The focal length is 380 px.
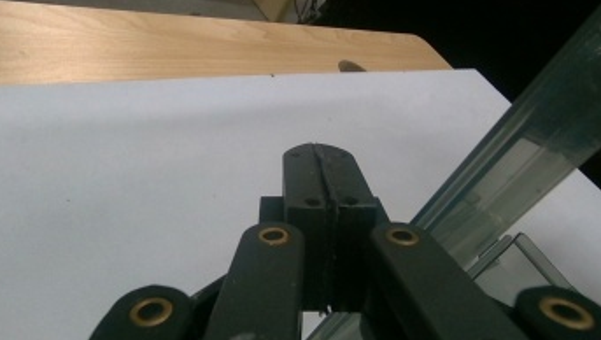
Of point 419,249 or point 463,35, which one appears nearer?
point 419,249

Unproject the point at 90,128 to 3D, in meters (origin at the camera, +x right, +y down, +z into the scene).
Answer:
(-0.107, -0.021, 0.186)

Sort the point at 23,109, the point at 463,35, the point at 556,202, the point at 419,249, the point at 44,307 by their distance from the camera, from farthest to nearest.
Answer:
the point at 463,35 > the point at 556,202 > the point at 23,109 > the point at 44,307 > the point at 419,249

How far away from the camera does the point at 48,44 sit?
23.3cm

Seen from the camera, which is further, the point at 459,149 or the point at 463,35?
the point at 463,35

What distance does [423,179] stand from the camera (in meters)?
0.31

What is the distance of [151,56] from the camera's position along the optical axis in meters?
0.28

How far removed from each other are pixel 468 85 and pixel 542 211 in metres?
0.20

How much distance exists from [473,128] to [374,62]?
0.14 m

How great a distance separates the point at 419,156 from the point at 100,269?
26.4 centimetres

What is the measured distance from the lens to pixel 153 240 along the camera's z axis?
16.6 centimetres

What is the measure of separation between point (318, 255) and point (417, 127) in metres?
0.31

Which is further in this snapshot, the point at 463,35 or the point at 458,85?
the point at 463,35

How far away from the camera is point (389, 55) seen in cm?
50.1

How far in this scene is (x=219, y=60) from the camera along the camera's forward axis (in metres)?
0.32

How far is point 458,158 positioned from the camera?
36.7 centimetres

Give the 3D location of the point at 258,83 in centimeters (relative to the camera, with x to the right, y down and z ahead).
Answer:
(-3.2, -6.5, 28.3)

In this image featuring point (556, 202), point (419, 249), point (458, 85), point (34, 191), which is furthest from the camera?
point (458, 85)

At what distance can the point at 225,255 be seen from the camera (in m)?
0.18

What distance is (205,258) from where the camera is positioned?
17.4cm

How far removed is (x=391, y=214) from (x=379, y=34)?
1.139ft

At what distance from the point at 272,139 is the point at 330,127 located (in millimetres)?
60

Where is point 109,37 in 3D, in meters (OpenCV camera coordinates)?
(-0.138, -0.096, 0.266)
